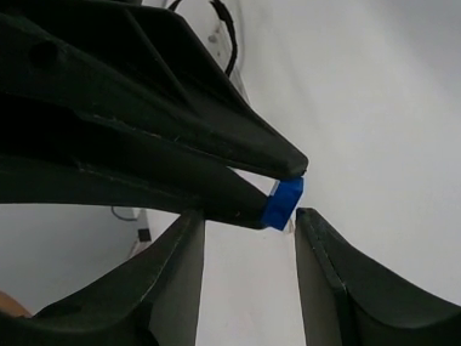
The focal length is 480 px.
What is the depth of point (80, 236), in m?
1.273
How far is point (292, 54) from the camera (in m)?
0.529
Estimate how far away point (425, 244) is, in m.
0.369
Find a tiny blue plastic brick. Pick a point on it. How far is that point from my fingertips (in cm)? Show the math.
Where the fingertips would meet: pixel (248, 217), depth ~ 14.9 cm
Tiny blue plastic brick: pixel (285, 197), depth ~ 14.6 cm
Forward = object depth - fingertip depth = 14.6 - 14.9 = -0.3 cm
Right of the fingertips ~ 1.1 cm
Down from the fingertips ~ -0.7 cm
Distance = sqrt(forward**2 + right**2 + down**2) = sqrt((-0.3)**2 + 1.1**2 + (-0.7)**2) = 1.3 cm
